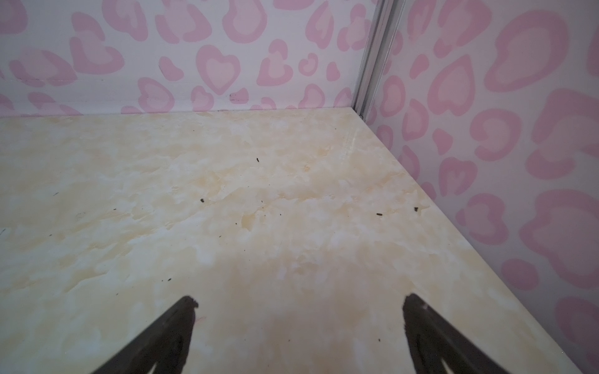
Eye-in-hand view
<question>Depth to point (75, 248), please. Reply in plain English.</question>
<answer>That's 19.2 centimetres.</answer>
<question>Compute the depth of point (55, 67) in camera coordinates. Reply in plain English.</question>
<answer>It's about 31.8 centimetres away.</answer>
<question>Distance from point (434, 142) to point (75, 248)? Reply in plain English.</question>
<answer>Around 46.1 centimetres, point to point.</answer>
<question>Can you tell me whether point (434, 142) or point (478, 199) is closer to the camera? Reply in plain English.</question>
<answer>Point (478, 199) is closer.</answer>
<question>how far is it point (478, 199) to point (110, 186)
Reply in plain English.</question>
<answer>Looks like 46.3 centimetres.</answer>
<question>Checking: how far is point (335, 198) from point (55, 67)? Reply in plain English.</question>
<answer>~45.8 centimetres</answer>
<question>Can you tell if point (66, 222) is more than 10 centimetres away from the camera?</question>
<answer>Yep.</answer>
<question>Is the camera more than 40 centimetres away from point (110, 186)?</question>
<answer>Nope.</answer>
